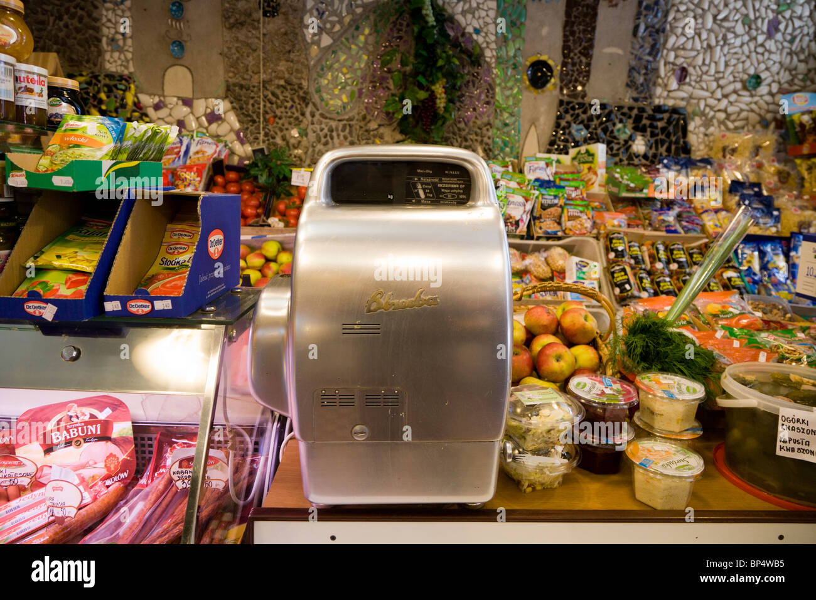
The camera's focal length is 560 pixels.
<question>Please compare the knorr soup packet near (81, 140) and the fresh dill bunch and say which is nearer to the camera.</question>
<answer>the knorr soup packet</answer>
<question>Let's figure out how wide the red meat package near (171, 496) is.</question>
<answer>7.5 inches</answer>
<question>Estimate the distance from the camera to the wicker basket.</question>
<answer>46.0 inches</answer>
